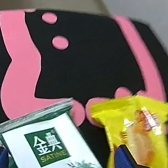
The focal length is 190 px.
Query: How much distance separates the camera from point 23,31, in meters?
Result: about 0.21m
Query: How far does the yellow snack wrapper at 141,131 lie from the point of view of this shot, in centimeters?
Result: about 16cm
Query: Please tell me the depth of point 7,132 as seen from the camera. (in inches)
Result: about 5in
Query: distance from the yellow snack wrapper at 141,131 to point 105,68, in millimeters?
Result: about 93mm
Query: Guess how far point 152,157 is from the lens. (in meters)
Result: about 0.15m
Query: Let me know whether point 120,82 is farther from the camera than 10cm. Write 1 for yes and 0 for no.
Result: 1
